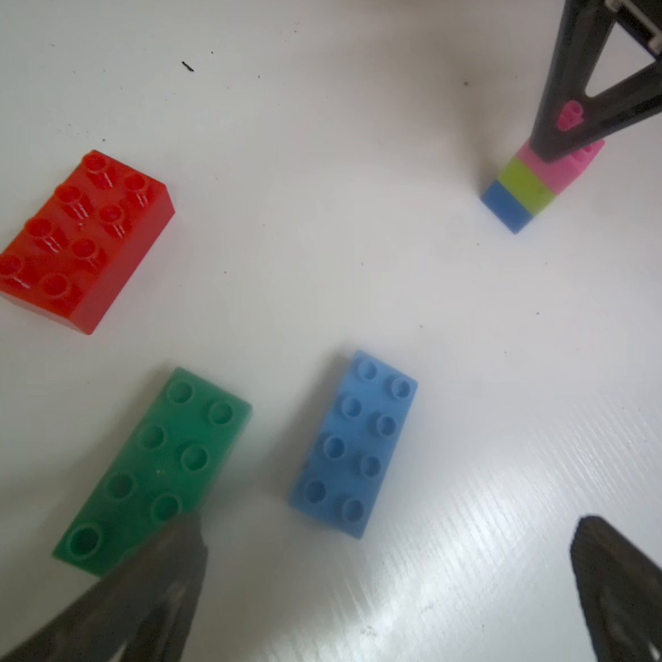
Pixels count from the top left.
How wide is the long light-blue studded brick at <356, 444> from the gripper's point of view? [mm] 31mm
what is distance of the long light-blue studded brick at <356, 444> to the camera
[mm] 153mm
